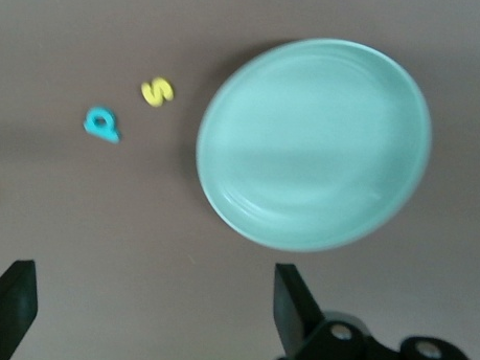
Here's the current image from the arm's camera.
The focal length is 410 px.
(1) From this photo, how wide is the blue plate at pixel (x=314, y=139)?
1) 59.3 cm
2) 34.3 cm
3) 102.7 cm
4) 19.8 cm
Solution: 4
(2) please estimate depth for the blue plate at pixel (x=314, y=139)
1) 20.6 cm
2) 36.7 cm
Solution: 2
